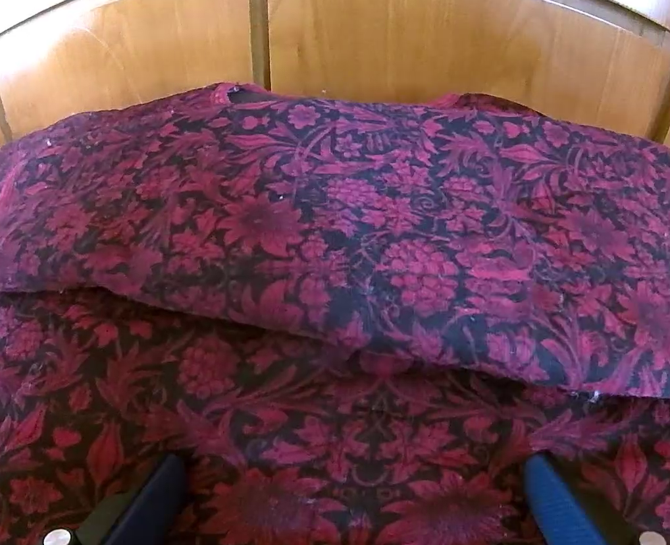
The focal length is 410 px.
At which pixel can you see a dark red floral garment, and how far away, in cm? Return JSON. Answer: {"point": [353, 311], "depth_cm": 11.8}
Is distance camera to pixel [45, 532] smaller than 20 cm? Return JSON. Answer: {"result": true}
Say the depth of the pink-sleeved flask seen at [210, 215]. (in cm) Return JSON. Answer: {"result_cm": null}
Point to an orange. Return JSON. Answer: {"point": null}
Pixel [262, 266] or pixel [337, 486], farther from camera? Return JSON. Answer: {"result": "pixel [262, 266]"}
